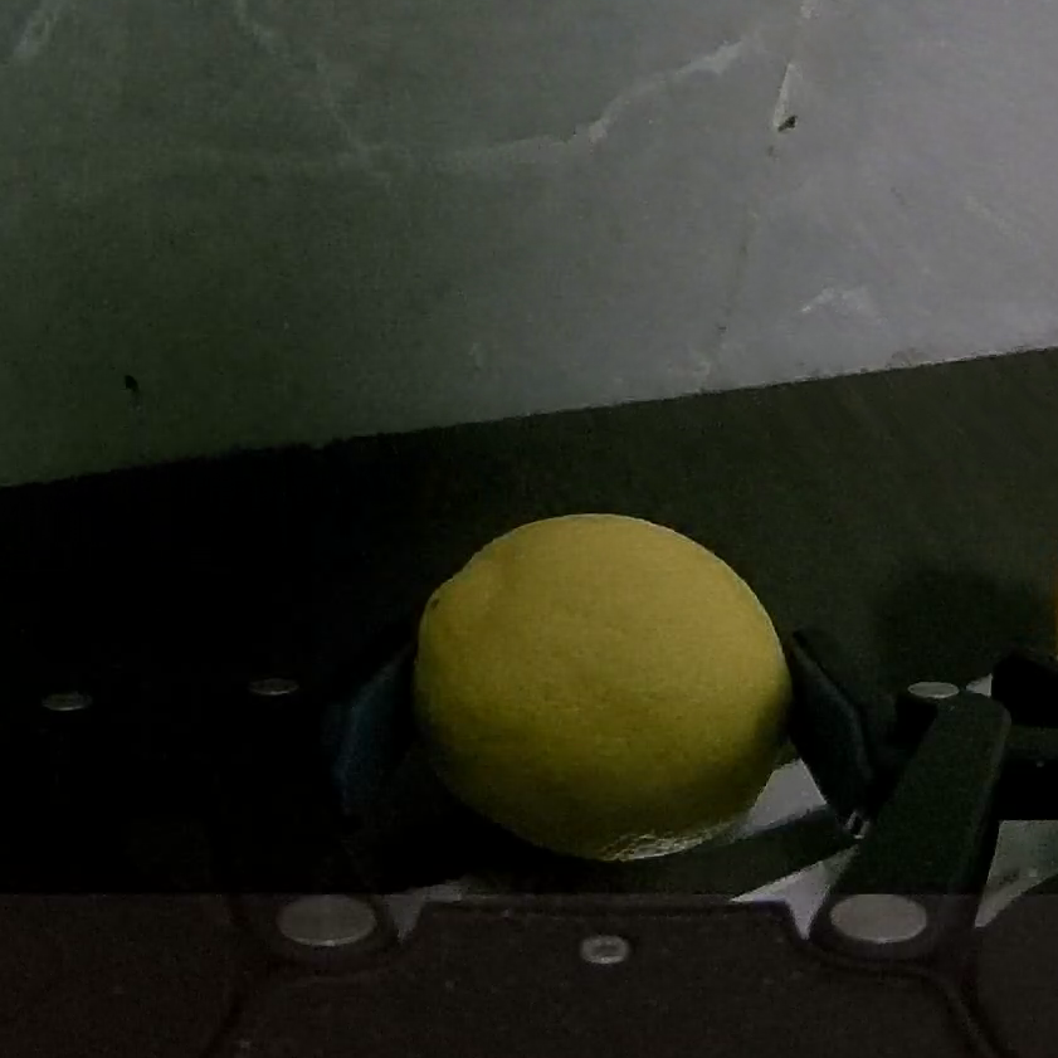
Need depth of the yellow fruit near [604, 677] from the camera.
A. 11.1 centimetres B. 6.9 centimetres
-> A. 11.1 centimetres
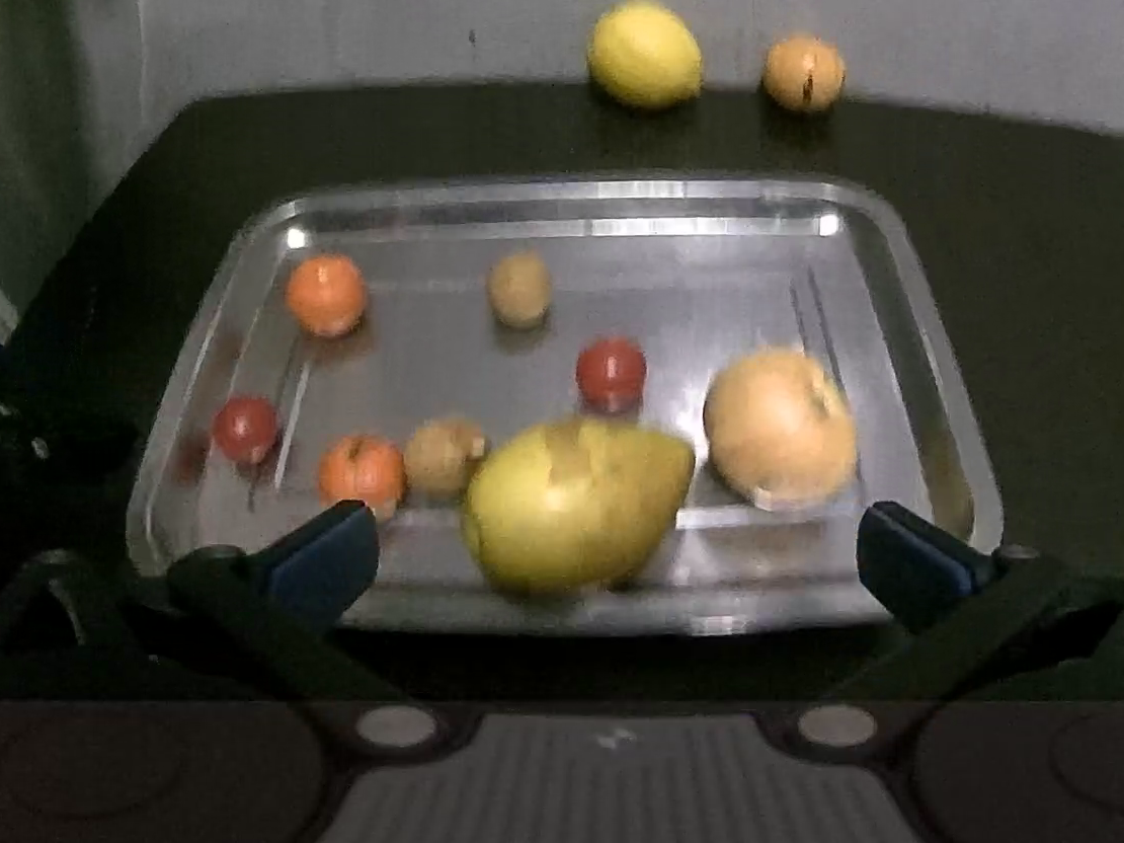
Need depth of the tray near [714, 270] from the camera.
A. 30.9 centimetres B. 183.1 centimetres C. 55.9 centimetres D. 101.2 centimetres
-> A. 30.9 centimetres
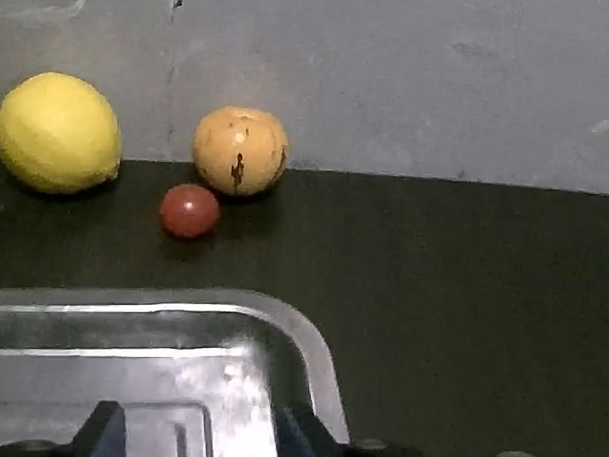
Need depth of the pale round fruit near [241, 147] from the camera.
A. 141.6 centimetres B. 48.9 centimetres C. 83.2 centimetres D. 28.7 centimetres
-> D. 28.7 centimetres
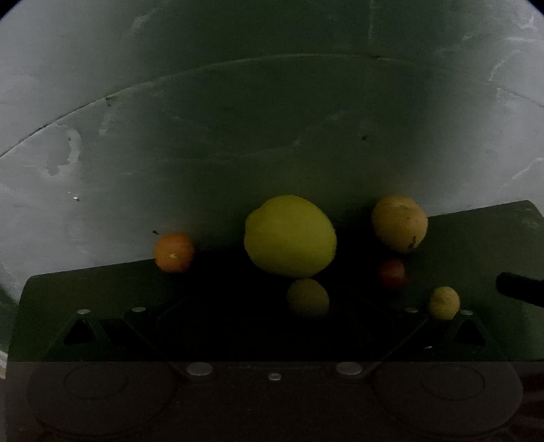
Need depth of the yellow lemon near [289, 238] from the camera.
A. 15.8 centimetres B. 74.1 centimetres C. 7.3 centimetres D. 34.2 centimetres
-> A. 15.8 centimetres
